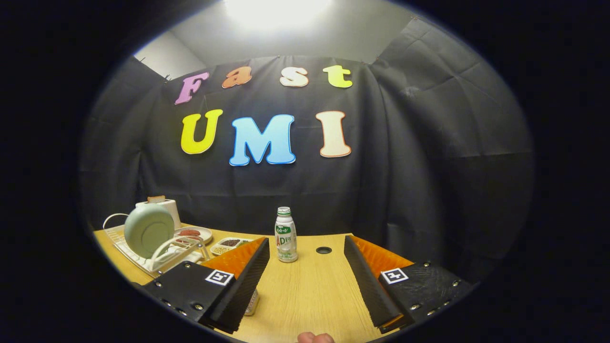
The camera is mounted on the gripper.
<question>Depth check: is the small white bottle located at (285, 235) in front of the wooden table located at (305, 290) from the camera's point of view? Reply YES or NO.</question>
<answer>NO</answer>
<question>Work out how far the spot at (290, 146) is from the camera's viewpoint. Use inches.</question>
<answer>The spot at (290, 146) sits about 30 inches away.</answer>
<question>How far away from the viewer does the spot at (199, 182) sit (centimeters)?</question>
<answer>The camera is 70 centimeters from the spot at (199, 182).</answer>
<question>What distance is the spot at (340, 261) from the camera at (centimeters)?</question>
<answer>Somewhere near 41 centimeters.</answer>
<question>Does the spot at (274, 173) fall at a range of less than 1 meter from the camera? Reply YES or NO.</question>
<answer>YES</answer>
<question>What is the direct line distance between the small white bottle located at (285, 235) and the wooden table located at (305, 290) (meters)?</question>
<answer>Straight line: 0.18 meters.</answer>
